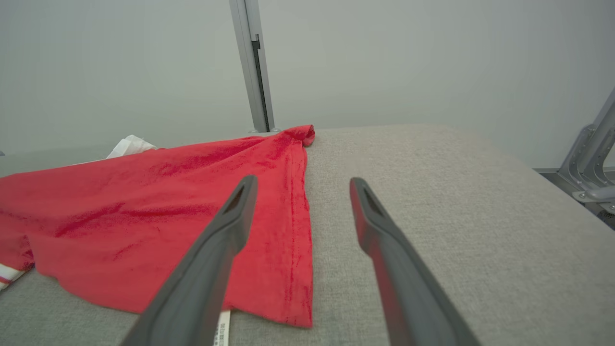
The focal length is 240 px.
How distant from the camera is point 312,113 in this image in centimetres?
69.6

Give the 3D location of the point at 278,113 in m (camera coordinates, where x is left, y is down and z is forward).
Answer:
(0.085, -0.172, 0.700)

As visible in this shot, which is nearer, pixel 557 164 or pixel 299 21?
pixel 299 21

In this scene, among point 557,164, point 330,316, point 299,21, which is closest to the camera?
point 330,316

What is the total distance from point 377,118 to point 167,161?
57.6 centimetres

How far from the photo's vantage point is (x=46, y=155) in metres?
0.42

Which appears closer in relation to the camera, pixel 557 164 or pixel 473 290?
pixel 473 290

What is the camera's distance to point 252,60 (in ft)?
2.04

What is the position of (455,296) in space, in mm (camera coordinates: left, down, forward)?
(-108, 91, 166)

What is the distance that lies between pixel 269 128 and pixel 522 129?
774 millimetres

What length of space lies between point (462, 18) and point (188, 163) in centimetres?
67.9

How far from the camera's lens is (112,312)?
0.17 metres

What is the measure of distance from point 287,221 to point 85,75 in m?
0.81

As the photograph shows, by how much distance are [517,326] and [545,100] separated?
0.79 m

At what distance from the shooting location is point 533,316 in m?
0.15

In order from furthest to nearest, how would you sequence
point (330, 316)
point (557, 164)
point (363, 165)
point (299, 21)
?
1. point (557, 164)
2. point (299, 21)
3. point (363, 165)
4. point (330, 316)

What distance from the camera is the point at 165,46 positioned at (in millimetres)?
598

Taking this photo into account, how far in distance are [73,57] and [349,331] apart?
36.08 inches

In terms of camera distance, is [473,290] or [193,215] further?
[193,215]

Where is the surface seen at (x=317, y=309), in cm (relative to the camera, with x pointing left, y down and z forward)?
(-0.8, 9.8, 16.4)

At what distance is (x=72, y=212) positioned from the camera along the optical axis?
226 mm

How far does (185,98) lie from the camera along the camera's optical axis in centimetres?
67.2

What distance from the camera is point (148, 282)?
0.18 m
